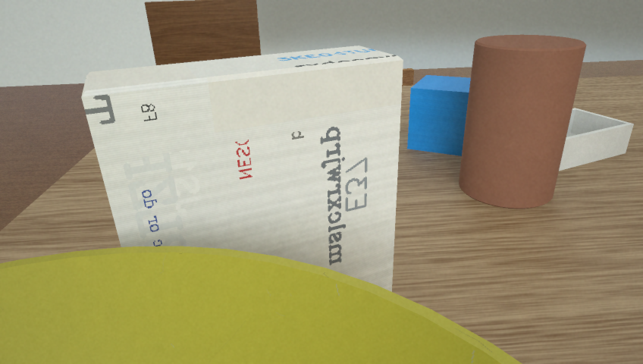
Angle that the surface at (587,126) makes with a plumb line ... 0°
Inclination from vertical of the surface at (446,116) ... 0°
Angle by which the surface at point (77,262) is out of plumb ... 12°
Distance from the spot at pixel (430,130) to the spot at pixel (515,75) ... 93 mm
